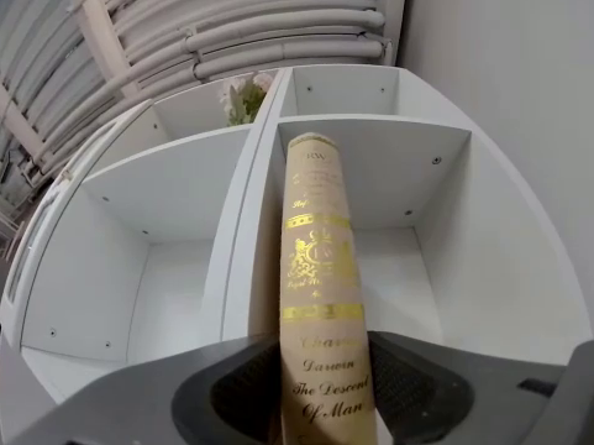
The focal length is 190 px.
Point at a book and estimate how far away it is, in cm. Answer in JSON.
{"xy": [319, 279], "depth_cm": 9.4}
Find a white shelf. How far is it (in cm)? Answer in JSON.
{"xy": [446, 242], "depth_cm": 30.0}
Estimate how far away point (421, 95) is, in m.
0.317
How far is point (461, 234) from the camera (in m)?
0.262
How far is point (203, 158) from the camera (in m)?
0.232
